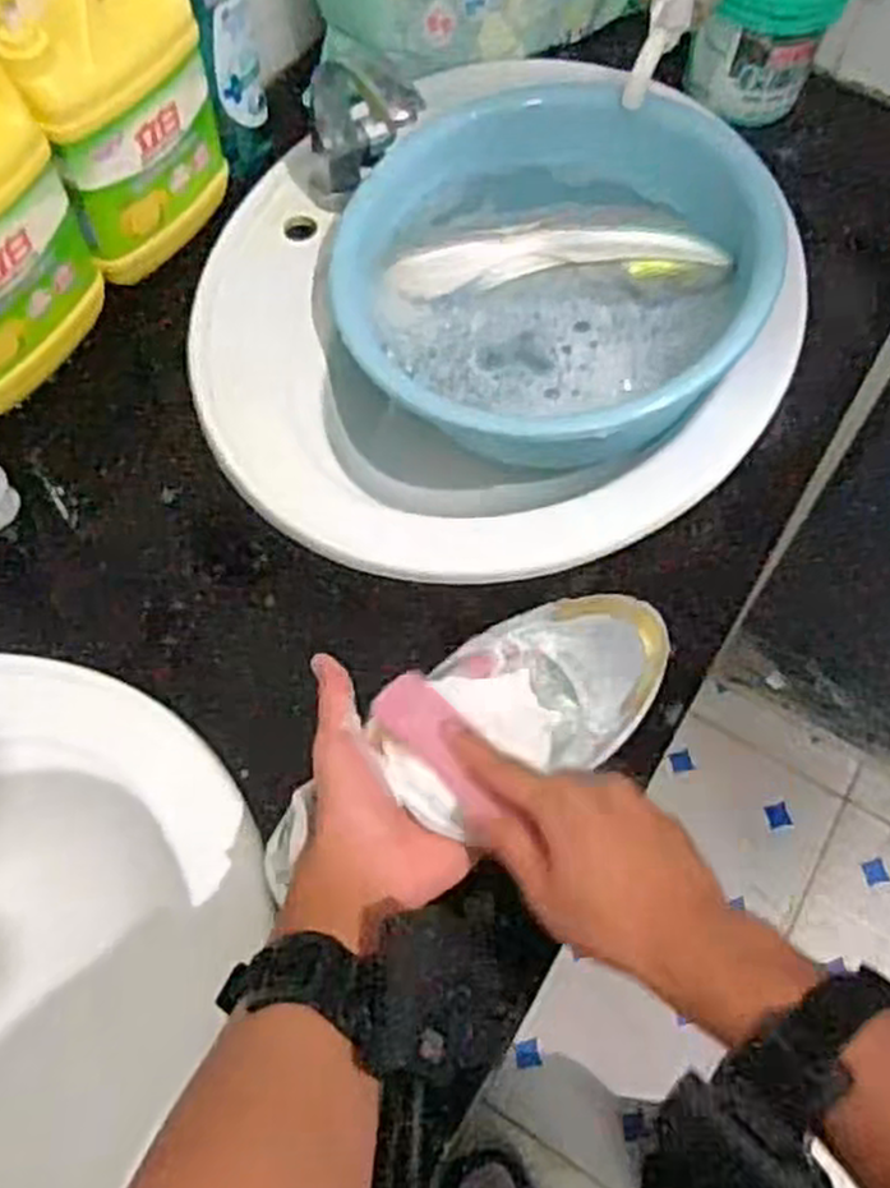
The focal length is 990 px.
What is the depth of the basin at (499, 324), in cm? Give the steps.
Opposite edges: (323, 275), (786, 275)
Real span ≈ 35.6 cm
Span in pixels = 786 − 323 = 463 px
Depth = focal length × real span / span in pixels = 990 × 35.6 / 463 = 76.1 cm
